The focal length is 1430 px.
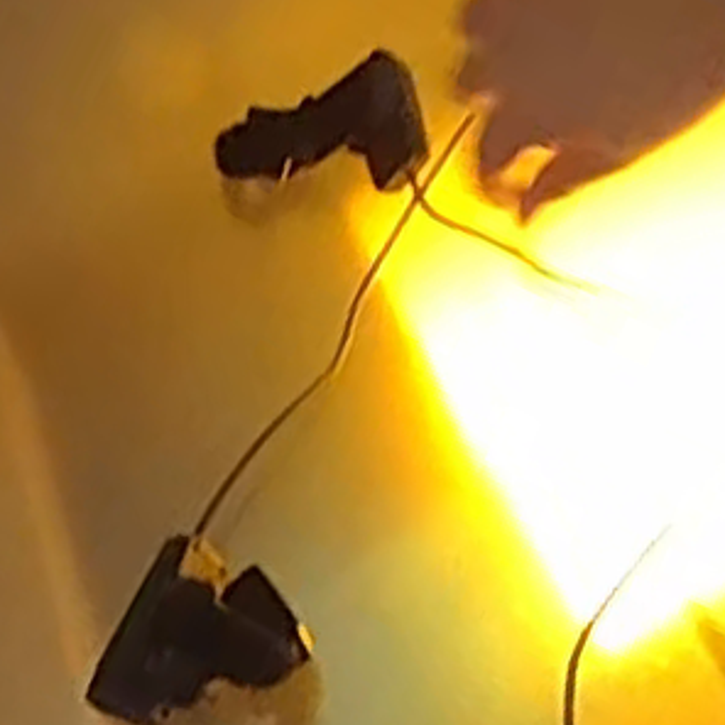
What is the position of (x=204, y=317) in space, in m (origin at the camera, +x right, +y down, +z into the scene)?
(-0.104, -0.030, 0.937)

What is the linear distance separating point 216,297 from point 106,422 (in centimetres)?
10.8

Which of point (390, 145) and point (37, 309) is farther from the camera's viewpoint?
point (37, 309)

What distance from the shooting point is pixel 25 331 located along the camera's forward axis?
2.997ft

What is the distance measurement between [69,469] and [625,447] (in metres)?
0.399

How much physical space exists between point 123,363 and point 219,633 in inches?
16.98

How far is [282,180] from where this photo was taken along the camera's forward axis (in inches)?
27.12

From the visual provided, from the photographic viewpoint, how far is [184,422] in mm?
926

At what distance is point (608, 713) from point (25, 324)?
1.408 ft

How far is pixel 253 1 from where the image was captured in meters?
0.951

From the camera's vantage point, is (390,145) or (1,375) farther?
(1,375)

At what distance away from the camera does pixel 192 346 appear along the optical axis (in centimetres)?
93.3

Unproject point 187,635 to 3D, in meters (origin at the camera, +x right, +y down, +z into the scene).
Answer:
(-0.062, 0.097, 0.514)

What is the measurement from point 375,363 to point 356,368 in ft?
0.043

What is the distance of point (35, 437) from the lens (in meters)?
0.906

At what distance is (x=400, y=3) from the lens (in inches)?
40.05

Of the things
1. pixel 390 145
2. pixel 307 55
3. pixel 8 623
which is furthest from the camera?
pixel 307 55

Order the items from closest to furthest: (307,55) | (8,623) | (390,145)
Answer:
1. (390,145)
2. (8,623)
3. (307,55)

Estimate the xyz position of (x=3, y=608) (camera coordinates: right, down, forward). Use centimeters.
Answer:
(-22.0, 15.0, 88.4)

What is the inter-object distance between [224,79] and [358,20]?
113 mm

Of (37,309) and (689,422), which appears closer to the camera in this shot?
(37,309)

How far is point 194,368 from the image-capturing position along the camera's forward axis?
0.932m

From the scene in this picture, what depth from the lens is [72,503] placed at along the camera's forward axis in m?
0.901
